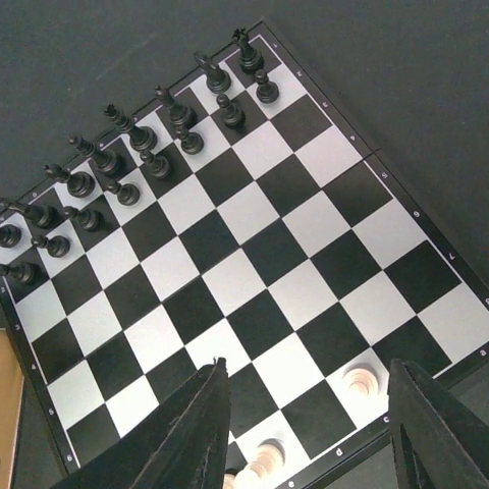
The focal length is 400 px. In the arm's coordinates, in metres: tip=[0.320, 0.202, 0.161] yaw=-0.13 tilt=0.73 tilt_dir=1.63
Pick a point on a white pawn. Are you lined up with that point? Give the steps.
White pawn: pixel (361, 382)
Going straight down, the gripper lands at: (348, 364)
Gap right in the picture ≈ 0.007 m
Gap up in the picture ≈ -0.009 m
Picture right, in the arm's axes = (cos(yaw), sin(yaw)) = (cos(-0.13), sin(-0.13)) = (0.992, -0.130)
Picture up, in the arm's axes = (-sin(yaw), cos(yaw)) = (0.130, 0.992)
Move = gap right × picture right + gap up × picture up = 0.007 × (0.992, -0.130) + (-0.009) × (0.130, 0.992) = (0.006, -0.010) m
Target = tip + move = (0.320, 0.202) + (0.006, -0.010) = (0.326, 0.192) m
Distance to move = √(0.006² + (-0.010)²) = 0.012 m
Lined up (within 0.02 m)? 0.012 < 0.02, so yes
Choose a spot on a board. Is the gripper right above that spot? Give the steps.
Board: pixel (282, 257)
Going straight down, the gripper lands at: (348, 364)
Gap right in the picture ≈ -0.039 m
Gap up in the picture ≈ 0.065 m
Picture right, in the arm's axes = (cos(yaw), sin(yaw)) = (cos(-0.13), sin(-0.13)) = (0.992, -0.130)
Picture up, in the arm's axes = (-sin(yaw), cos(yaw)) = (0.130, 0.992)
Move = gap right × picture right + gap up × picture up = -0.039 × (0.992, -0.130) + 0.065 × (0.130, 0.992) = (-0.030, 0.070) m
Target = tip + move = (0.320, 0.202) + (-0.030, 0.070) = (0.290, 0.272) m
Distance to move = √((-0.030)² + 0.070²) = 0.076 m
Lined up (within 0.02 m)? 0.076 ≥ 0.02, so no
